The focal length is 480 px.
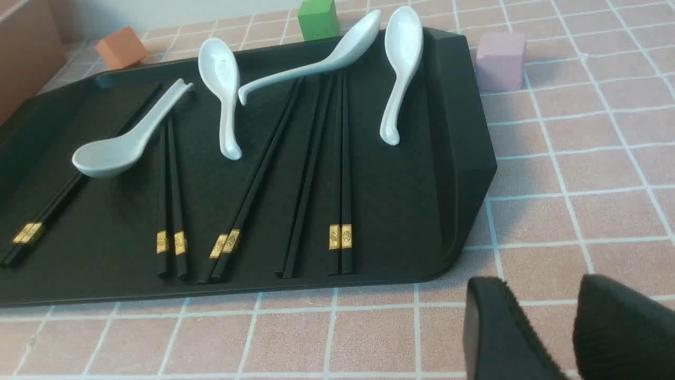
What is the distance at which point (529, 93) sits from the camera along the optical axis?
38.6 centimetres

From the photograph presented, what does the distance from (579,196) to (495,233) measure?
2.33 inches

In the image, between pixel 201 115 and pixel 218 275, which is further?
pixel 201 115

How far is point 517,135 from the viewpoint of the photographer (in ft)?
1.168

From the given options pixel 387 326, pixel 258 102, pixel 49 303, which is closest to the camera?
pixel 387 326

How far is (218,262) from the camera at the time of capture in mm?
324

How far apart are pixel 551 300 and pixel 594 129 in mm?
148

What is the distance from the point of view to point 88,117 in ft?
1.685

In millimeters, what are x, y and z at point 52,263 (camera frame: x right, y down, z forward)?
(-227, 50, 371)

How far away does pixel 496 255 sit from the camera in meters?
0.286

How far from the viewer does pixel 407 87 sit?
0.422 metres

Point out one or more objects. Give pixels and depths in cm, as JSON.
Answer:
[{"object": "chopsticks", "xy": [339, 174], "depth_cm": 36.3}]

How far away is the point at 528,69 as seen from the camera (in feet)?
1.341

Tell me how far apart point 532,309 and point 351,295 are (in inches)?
3.99

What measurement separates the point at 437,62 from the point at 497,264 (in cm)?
16.8

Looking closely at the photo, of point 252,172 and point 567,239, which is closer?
point 567,239

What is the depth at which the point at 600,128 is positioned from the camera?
34.0 centimetres

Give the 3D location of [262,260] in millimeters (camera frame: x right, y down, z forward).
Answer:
(-58, 42, 325)
